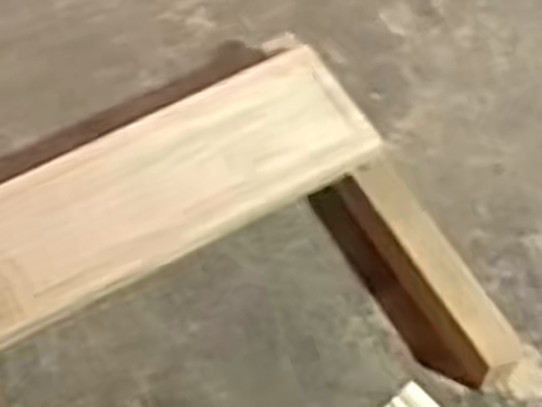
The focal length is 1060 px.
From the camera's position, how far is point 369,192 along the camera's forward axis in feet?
5.058

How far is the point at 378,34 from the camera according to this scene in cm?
178.1

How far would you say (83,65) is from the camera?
1.794 metres

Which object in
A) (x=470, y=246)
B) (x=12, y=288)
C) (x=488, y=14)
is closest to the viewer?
(x=12, y=288)

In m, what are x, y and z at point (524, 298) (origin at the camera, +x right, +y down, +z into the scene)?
(0.372, 0.140, 1.558)

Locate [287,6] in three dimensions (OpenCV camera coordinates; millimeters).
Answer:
(28, -339, 1833)

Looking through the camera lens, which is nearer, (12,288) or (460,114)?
(12,288)

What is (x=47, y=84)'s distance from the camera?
177.2cm

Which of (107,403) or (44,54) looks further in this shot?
(44,54)

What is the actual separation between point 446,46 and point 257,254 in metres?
0.488

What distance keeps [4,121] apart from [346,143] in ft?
1.874

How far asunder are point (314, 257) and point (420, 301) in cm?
17.6

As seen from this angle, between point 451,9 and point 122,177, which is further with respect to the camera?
point 451,9

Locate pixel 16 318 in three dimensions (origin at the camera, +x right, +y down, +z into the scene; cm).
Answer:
(-34.1, 15.4, 141.9)

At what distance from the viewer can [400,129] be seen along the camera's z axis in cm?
173.0

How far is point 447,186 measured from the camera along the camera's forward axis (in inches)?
66.99

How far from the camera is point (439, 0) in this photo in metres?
1.807

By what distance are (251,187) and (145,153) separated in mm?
178

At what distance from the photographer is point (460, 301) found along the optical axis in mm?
1469

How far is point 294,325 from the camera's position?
1543 mm

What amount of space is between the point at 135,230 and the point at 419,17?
2.110 feet

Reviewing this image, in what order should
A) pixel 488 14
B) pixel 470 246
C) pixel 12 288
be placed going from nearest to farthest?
pixel 12 288, pixel 470 246, pixel 488 14

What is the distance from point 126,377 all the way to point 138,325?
79 mm
